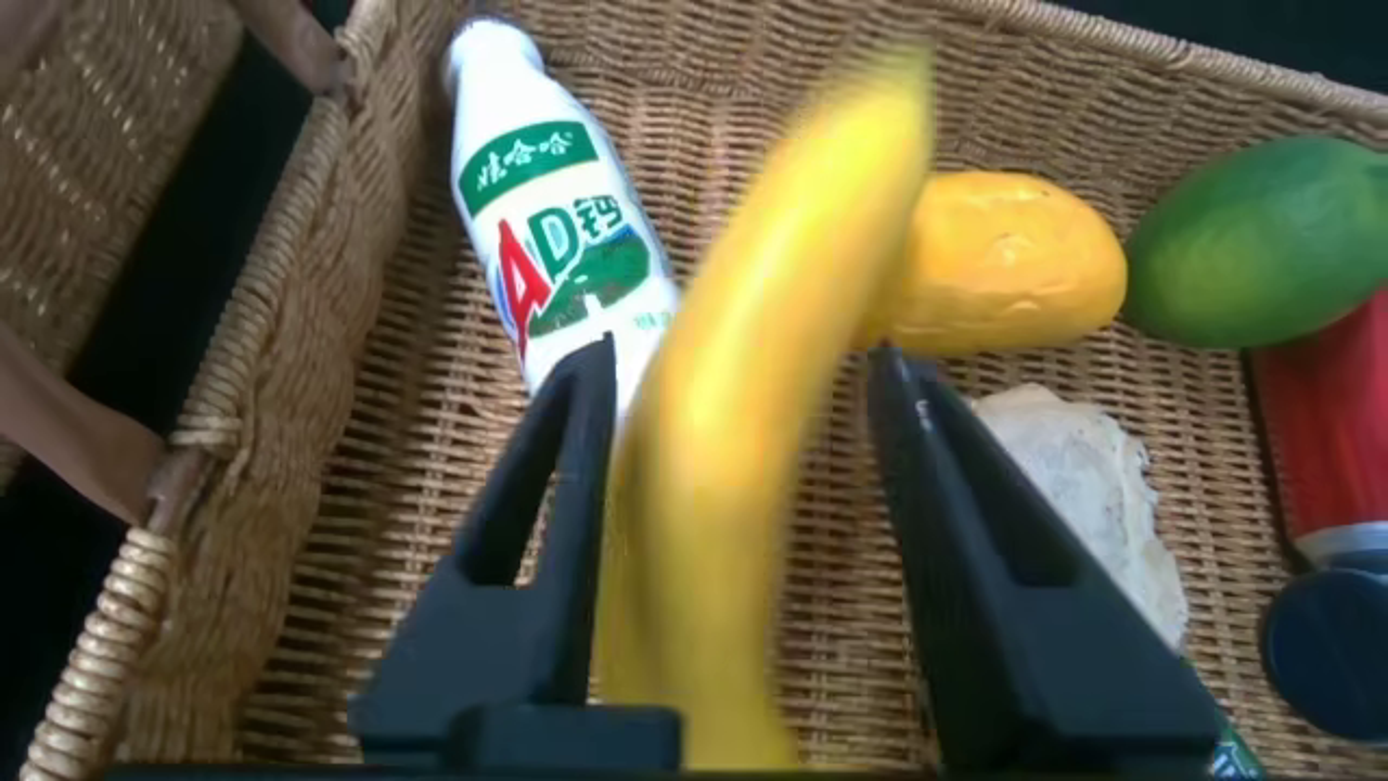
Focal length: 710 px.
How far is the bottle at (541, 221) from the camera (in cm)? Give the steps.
Physical size ≈ 4.7 cm
Edge pixels: (476, 248), (630, 185)
Size in pixels = sqrt((630 - 476)^2 + (248 - 185)^2) = 166 px
Distance from the camera = focal length * physical size / size in pixels = 710 * 4.7 / 166 = 20.1 cm
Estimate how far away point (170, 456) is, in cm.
13.1
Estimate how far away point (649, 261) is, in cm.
18.8
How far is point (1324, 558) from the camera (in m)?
0.223
